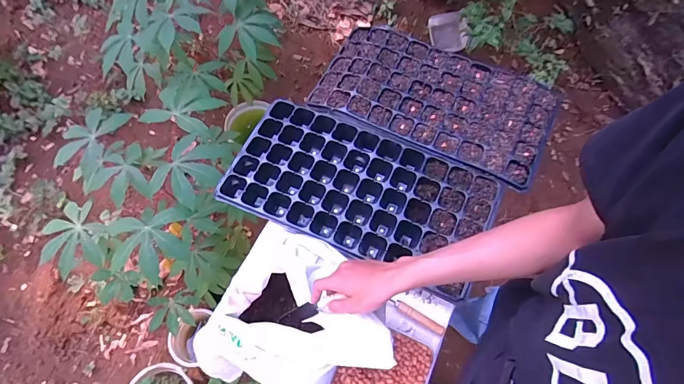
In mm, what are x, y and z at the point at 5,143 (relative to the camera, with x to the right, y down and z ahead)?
(-1347, -194, 1639)

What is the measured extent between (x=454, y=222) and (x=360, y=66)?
434 millimetres

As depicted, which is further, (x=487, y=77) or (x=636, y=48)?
(x=636, y=48)

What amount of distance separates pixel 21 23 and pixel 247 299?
2008mm

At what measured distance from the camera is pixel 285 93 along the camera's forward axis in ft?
5.90

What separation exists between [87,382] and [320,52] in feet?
5.30

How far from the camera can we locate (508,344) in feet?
1.74

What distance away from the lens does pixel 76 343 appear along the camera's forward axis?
4.456 feet

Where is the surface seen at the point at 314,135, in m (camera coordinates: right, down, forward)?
(-0.060, -0.123, 0.893)

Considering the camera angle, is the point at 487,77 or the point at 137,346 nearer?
the point at 487,77

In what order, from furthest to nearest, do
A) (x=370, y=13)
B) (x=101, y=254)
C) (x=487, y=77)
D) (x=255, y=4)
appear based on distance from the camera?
(x=370, y=13) > (x=255, y=4) > (x=101, y=254) > (x=487, y=77)

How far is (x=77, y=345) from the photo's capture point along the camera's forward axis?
1.35m

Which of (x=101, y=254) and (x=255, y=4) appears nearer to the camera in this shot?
(x=101, y=254)

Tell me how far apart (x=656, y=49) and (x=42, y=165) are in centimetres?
274.9

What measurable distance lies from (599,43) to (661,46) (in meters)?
0.27

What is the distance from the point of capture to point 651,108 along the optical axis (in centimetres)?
33.2

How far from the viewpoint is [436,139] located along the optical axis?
88.8 centimetres

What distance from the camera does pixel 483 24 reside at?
130.1 centimetres

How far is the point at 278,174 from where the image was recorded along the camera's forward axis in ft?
2.84

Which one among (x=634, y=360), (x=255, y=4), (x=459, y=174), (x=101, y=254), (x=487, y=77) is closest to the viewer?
(x=634, y=360)

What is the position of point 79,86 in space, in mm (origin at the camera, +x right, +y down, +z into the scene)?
(-1138, -458, 1773)

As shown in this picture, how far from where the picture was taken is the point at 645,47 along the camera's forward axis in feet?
6.45

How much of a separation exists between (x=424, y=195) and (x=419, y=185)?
0.03 meters
